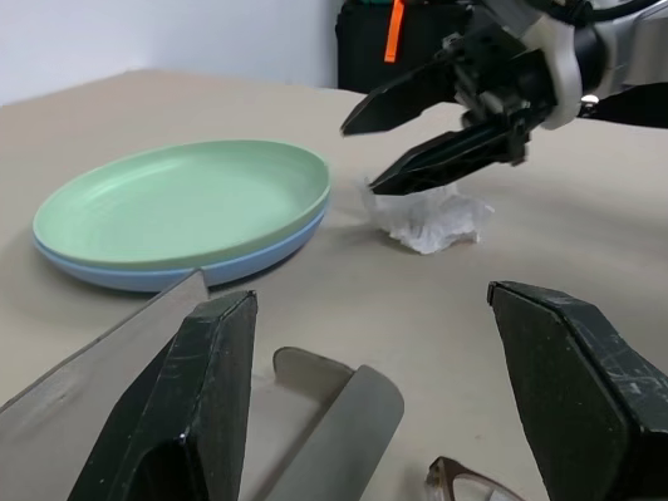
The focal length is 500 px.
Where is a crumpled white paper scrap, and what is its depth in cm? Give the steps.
Pixel: (431, 216)
Opposite edges: (372, 223), (490, 215)
Size in the image = sqrt((490 - 372)^2 + (223 - 215)^2) = 118 px
Real size ≈ 8.0 cm
Depth = focal length * real size / size in the image = 500 * 8.0 / 118 = 33.9 cm
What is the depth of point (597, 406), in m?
0.065
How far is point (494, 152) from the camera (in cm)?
25.5
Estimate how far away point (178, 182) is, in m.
0.387
